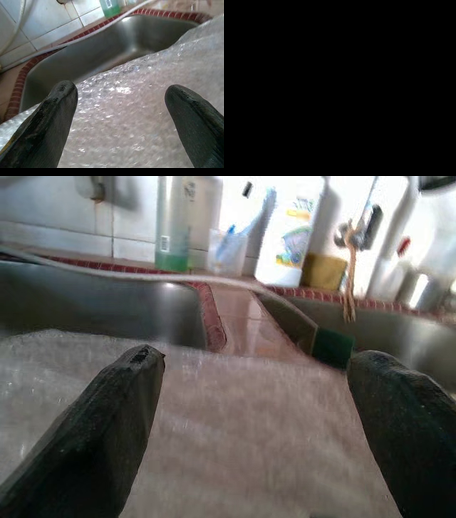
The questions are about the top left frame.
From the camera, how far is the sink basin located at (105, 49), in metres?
0.502 metres

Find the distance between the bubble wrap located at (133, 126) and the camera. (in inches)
4.5 inches

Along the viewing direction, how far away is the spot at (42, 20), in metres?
0.473 metres

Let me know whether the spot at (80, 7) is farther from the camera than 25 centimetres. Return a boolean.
true

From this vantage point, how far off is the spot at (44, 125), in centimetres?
6.1 centimetres

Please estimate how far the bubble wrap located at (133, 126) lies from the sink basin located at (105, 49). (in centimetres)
42.0 centimetres

